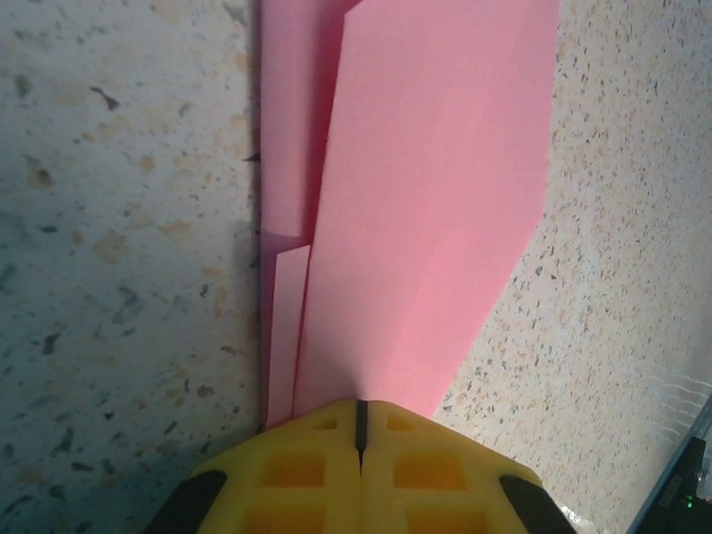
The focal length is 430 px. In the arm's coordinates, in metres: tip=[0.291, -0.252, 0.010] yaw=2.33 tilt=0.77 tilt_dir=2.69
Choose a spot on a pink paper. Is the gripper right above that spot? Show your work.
Pink paper: pixel (434, 180)
Going straight down, the gripper lands at: (351, 418)
Gap right in the image ≈ 0.019 m
Gap up in the image ≈ 0.051 m
Image right, in the arm's axes = (cos(yaw), sin(yaw)) = (cos(2.33), sin(2.33)) = (-0.688, 0.725)
Image up, in the arm's axes = (-sin(yaw), cos(yaw)) = (-0.725, -0.688)
Move = gap right × image right + gap up × image up = 0.019 × (-0.688, 0.725) + 0.051 × (-0.725, -0.688) = (-0.050, -0.021) m
Target = tip + move = (0.291, -0.252) + (-0.050, -0.021) = (0.241, -0.273) m
Distance to move = √((-0.050)² + (-0.021)²) = 0.054 m
Lined up (within 0.02 m)? 0.054 ≥ 0.02, so no
